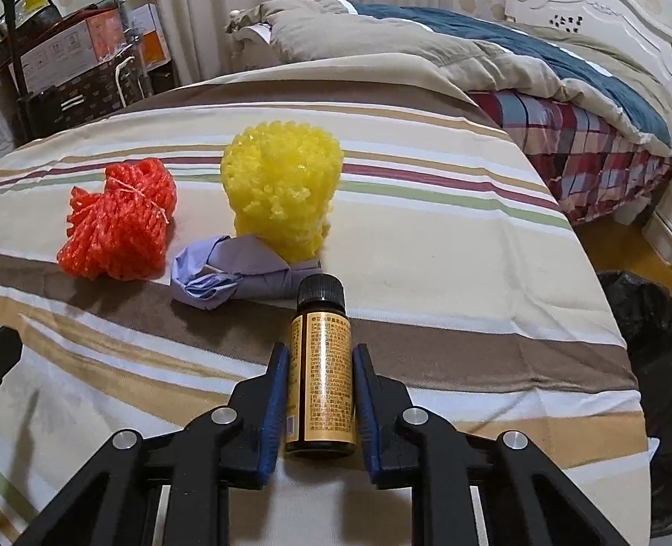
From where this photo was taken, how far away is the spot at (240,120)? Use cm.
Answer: about 27.7 cm
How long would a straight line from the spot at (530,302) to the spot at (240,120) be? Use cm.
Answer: about 27.9 cm
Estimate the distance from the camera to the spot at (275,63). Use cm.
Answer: about 58.8 cm
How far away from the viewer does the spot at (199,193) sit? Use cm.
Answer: about 20.4 cm
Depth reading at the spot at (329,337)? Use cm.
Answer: about 11.1 cm
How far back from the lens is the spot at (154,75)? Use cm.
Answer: about 129.8 cm
